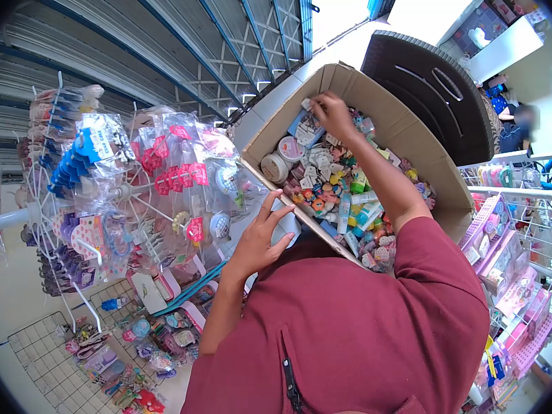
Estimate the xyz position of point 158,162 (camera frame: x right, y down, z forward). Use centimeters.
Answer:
(-25.2, -9.3, 39.8)

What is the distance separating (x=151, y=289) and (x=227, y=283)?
65.4cm

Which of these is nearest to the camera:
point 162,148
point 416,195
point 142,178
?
point 416,195

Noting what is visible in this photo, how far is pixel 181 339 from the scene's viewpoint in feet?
2.61

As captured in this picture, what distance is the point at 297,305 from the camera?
267mm

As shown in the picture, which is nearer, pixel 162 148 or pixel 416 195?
pixel 416 195

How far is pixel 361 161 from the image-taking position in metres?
0.43

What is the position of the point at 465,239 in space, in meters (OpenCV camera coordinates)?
(0.548, 0.098, 0.428)

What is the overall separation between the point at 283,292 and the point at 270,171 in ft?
1.22

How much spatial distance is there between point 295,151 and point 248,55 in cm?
83.5

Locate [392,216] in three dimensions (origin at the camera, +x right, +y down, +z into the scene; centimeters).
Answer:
(23.9, 2.1, 39.1)

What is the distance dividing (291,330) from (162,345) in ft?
3.09

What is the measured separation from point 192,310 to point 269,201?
0.71 metres

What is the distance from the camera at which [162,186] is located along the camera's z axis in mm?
396

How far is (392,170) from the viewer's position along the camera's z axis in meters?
0.38

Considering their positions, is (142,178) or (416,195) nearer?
(416,195)

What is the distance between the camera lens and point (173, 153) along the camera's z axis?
0.39m

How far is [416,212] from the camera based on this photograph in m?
0.34

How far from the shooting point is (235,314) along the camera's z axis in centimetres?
38.5

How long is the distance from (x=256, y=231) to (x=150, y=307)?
2.566ft

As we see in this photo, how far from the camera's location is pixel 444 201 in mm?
516

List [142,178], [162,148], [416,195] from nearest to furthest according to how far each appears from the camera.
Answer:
[416,195] < [162,148] < [142,178]
